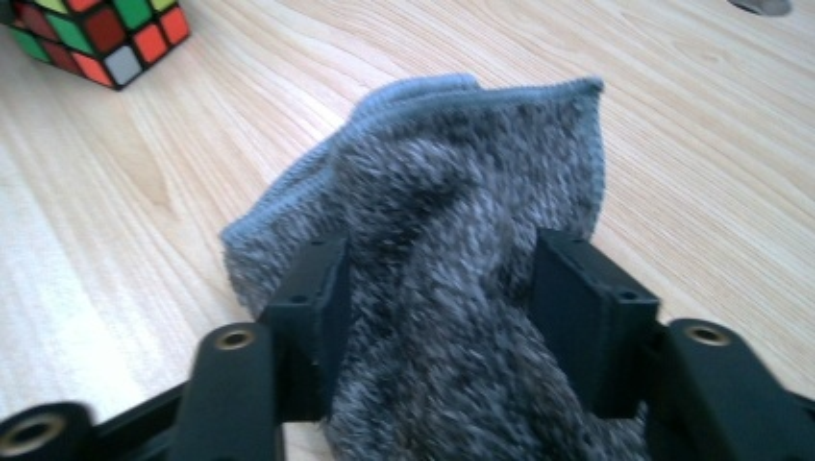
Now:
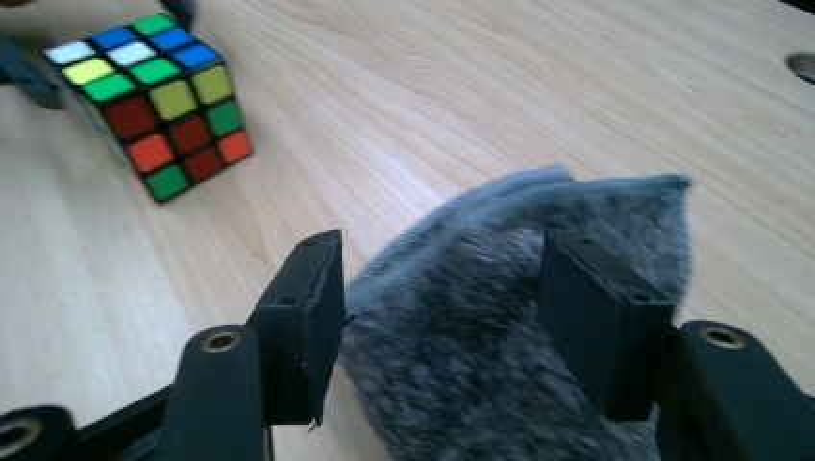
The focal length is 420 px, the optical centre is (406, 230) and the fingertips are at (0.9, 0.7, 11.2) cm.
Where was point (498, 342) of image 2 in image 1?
[401, 266]
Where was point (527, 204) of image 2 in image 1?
[425, 113]
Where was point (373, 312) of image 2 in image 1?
[261, 242]
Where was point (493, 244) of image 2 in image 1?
[381, 155]
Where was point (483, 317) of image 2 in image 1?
[381, 240]
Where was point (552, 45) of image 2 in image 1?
out of view
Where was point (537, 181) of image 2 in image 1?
[437, 88]
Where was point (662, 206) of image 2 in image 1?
[576, 115]
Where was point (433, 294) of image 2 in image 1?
[328, 220]
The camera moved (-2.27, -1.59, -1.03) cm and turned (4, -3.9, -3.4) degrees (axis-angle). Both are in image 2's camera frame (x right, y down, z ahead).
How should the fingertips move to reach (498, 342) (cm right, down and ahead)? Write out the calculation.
Match in image 1: (401, 266)
Lens distortion: small
Corrected for the turn = (401, 266) rotated by (-4, 3.9, 3.4) degrees = (427, 296)
Shift in x = 427 - 498 = -71 px
Pixels from centre = 427 - 406 = 21 px
Depth = (focal length × move right - pixels from centre × move ahead) / shift = (420 × (-2.27) - 21 × (-1.03)) / (-71) = (-953.4 - (-21.63)) / (-71) = -931.77 / (-71) = 13.1 cm
Right of the camera = (x - centre x) × depth / focal length = (498 - 406) × 13.1 / 420 = 2.9 cm
Down from the camera = (y - centre y) × depth / focal length = (342 - 230) × 13.1 / 420 = 3.5 cm
From the fingertips = (right, down, depth) - fingertips = (2.9, 3.5, 13.1) - (0.9, 0.7, 11.2) = (2.0, 2.8, 1.9) cm
Between the fingers? no
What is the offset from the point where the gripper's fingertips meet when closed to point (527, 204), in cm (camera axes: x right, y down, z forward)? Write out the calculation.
Match in image 1: (425, 113)
Lens distortion: small
Corrected for the turn = (425, 113) rotated by (-4, 3.9, 3.4) degrees = (459, 146)
Shift in x = 459 - 527 = -68 px
Pixels from centre = 459 - 406 = 53 px
Depth = (focal length × move right - pixels from centre × move ahead) / shift = (420 × (-2.27) - 53 × (-1.03)) / (-68) = (-953.4 - (-54.59)) / (-68) = -898.81 / (-68) = 13.2 cm
Right of the camera = (x - centre x) × depth / focal length = (527 - 406) × 13.2 / 420 = 3.8 cm
Down from the camera = (y - centre y) × depth / focal length = (204 - 230) × 13.2 / 420 = -0.8 cm
From the fingertips = (right, down, depth) - fingertips = (3.8, -0.8, 13.2) - (0.9, 0.7, 11.2) = (2.9, -1.5, 2.0) cm
Between the fingers? no
